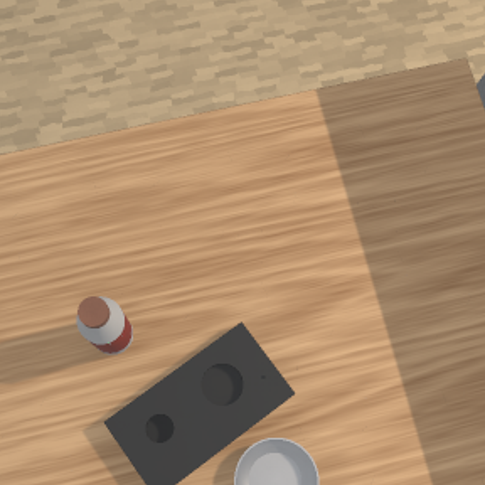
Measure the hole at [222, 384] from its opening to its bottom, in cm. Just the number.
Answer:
1
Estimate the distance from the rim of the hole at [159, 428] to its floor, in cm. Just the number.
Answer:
2
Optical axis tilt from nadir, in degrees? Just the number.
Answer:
16
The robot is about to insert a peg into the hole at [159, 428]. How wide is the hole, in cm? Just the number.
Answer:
3
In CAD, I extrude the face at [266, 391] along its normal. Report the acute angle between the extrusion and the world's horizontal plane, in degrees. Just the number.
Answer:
90
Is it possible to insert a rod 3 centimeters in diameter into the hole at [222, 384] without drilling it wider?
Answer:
yes
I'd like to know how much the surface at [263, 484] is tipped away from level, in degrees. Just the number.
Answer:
0
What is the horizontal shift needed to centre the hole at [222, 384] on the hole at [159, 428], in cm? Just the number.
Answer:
8
